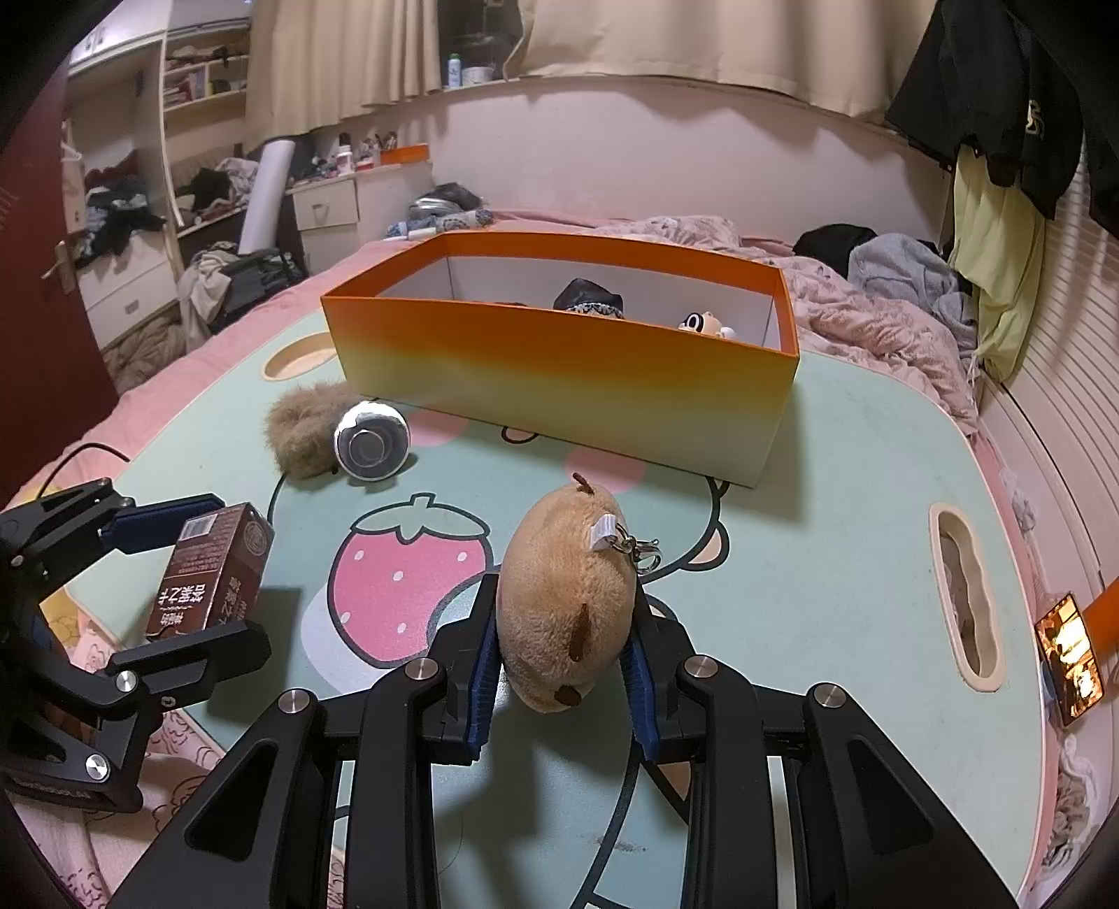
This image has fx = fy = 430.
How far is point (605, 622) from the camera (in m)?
0.08
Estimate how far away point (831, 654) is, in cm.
12.3
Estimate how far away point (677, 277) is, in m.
0.25
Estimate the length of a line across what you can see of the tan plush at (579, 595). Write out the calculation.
Actual size ≈ 3.0 cm
Edge pixels: (498, 586), (633, 601)
Apparent size = sqrt((633 - 498)^2 + (601 - 586)^2) = 136 px
